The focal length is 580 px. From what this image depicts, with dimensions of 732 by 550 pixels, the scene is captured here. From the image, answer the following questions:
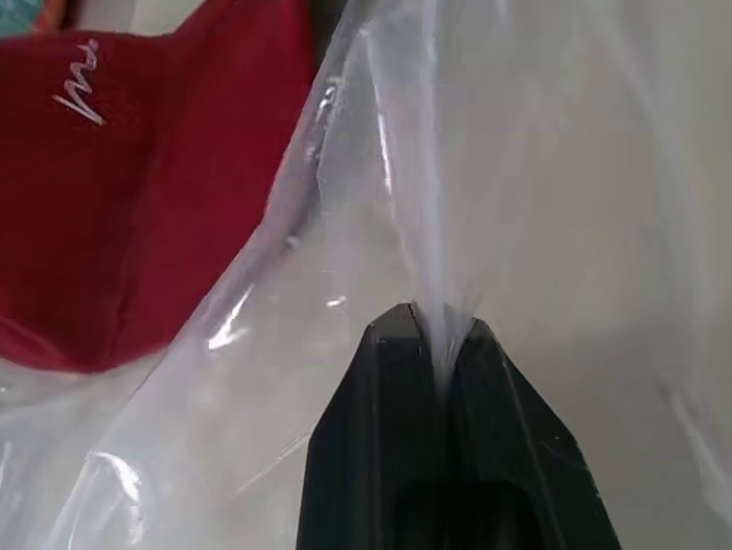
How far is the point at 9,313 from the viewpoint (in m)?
0.17

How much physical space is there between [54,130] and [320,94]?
90 mm

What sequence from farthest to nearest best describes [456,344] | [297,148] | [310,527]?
[297,148]
[456,344]
[310,527]

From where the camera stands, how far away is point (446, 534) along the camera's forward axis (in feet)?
0.21

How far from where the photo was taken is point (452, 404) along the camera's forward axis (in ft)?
0.24

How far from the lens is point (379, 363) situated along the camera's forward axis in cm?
7.3

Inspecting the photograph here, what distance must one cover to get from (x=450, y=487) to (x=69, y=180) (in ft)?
0.55

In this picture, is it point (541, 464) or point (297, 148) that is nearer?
point (541, 464)

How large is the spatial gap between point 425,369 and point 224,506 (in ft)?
0.26

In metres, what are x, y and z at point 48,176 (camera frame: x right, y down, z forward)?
(-0.101, -0.031, 0.184)

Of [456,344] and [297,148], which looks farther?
[297,148]

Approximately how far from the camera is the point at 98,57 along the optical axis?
0.657 feet

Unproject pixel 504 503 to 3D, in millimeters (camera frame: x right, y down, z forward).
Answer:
(15, 24, 60)

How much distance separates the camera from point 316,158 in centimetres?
15.7

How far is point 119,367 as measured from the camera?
6.86 inches

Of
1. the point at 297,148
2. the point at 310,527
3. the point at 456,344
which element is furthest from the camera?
the point at 297,148

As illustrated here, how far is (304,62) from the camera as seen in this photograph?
17.4cm

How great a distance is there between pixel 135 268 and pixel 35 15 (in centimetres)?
31.3

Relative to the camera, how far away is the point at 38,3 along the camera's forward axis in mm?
393

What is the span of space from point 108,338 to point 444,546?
5.64 inches

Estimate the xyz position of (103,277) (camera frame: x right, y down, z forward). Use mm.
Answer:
(-82, 1, 179)

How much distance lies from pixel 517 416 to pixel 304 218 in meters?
0.10
